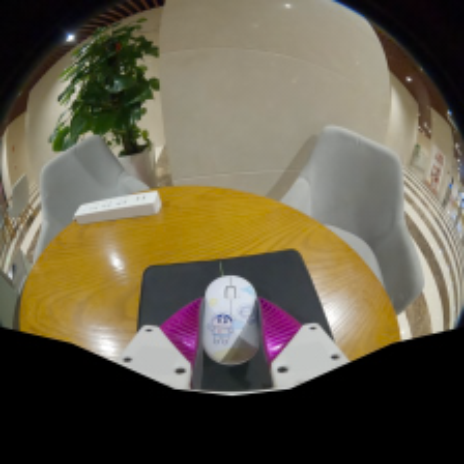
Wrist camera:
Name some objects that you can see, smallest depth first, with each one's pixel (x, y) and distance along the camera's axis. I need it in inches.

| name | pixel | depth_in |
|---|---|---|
| black mouse pad | [280, 278] | 9.7 |
| white power strip | [148, 204] | 13.0 |
| gray chair | [351, 183] | 26.9 |

